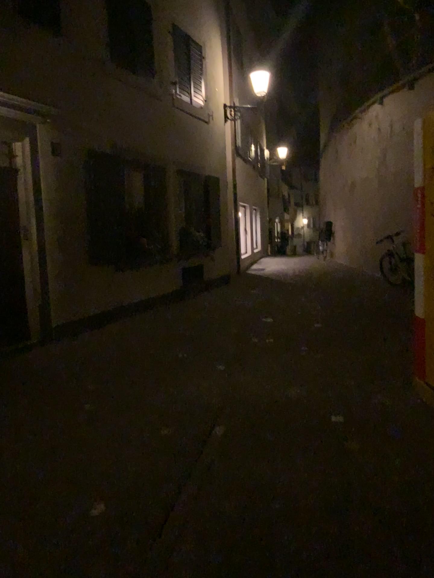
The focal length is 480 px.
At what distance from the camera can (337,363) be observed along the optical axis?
4.75 metres

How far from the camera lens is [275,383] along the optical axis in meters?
4.43

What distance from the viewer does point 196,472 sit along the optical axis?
2945 millimetres

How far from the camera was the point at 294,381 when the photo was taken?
4.43 m

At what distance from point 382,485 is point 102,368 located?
3.06 meters

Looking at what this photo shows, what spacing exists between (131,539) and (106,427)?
1.32 metres

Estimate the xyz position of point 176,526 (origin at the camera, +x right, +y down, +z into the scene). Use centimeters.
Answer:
(-20, 123, 242)

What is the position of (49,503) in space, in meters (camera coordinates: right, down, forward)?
(-0.90, 1.20, 2.60)

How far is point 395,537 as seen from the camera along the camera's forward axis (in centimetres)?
221

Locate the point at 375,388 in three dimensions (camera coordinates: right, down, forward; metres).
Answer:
(1.36, 0.90, 4.11)

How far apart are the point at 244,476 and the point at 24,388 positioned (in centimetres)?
245

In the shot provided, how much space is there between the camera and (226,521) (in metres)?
2.44

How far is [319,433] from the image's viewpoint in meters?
3.38

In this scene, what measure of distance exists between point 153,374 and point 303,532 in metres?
2.66

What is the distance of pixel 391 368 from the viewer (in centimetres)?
449

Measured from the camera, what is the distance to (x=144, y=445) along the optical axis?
130 inches
